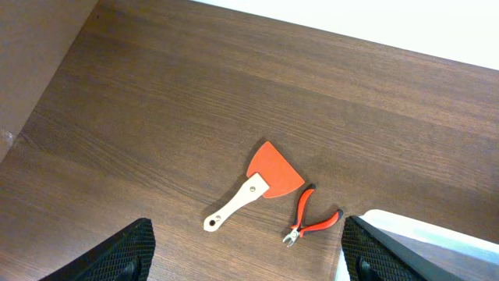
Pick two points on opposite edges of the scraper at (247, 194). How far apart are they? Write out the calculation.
Real size: about 18.0 cm
Edge pixels: (208, 230), (286, 161)
Size in pixels = sqrt((286 - 208)^2 + (230 - 161)^2) = 104 px
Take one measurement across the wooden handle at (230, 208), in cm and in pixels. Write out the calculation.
Real size: about 12.8 cm
Edge pixels: (207, 230), (263, 179)
Size in pixels = sqrt((263 - 207)^2 + (230 - 179)^2) = 76 px
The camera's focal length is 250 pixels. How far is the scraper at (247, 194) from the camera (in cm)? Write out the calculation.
Distance from the camera = focal length * real size / size in pixels = 250 * 18.0 / 104 = 43.3 cm
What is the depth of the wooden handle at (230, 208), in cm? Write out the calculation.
Distance from the camera = focal length * real size / size in pixels = 250 * 12.8 / 76 = 42.1 cm
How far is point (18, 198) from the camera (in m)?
0.47
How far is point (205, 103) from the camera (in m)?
0.51
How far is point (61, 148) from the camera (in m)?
0.49
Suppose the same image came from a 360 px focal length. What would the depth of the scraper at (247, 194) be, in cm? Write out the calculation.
Distance from the camera = focal length * real size / size in pixels = 360 * 18.0 / 104 = 62.3 cm
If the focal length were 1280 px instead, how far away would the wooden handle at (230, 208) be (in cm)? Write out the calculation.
Distance from the camera = focal length * real size / size in pixels = 1280 * 12.8 / 76 = 215.6 cm
